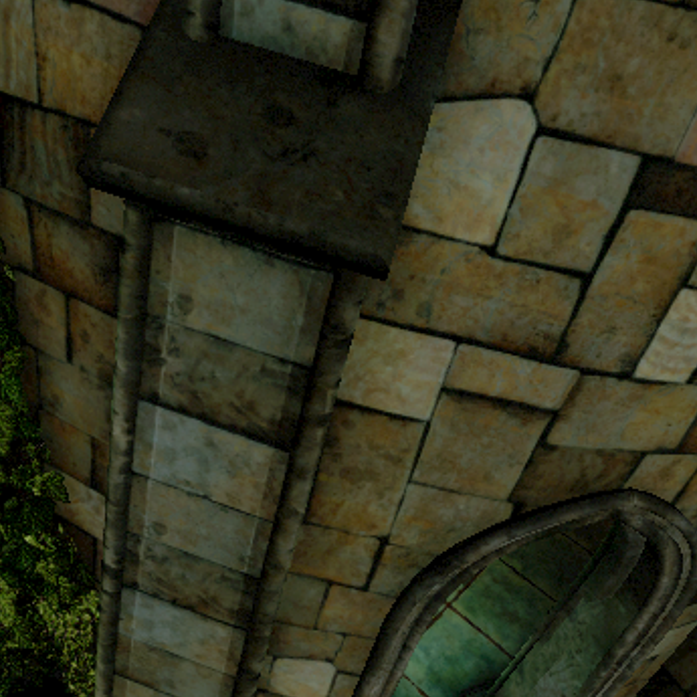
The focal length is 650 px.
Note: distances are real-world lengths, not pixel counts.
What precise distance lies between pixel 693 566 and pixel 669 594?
1.15 ft

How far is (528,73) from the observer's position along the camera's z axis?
7.91 ft

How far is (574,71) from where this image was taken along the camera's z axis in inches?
94.3

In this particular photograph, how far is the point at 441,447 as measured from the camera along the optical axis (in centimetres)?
320

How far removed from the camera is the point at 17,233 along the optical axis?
337 centimetres

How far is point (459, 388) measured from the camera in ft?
9.94

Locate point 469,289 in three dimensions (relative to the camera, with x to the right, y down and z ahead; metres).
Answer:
(0.51, -0.22, 2.80)

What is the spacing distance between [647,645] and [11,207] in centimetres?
483

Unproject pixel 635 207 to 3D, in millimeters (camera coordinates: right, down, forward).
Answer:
(1081, -510, 2590)

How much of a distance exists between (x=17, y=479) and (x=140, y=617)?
136cm

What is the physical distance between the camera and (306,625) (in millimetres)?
3962

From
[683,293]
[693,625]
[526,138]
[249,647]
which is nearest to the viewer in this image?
[526,138]

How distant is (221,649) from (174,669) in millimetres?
399

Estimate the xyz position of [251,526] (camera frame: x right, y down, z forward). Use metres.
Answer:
(-0.44, 0.81, 2.82)

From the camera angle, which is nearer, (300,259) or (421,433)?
(300,259)

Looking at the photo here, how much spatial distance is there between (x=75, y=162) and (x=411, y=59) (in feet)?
5.41

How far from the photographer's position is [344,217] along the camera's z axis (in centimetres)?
206

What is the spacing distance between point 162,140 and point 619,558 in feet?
12.4

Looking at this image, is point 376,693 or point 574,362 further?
point 376,693

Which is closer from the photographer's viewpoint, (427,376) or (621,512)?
(427,376)

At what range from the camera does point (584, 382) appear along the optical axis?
2995mm

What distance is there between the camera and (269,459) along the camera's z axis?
2.65m

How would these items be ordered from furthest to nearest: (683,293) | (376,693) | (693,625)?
(693,625), (376,693), (683,293)
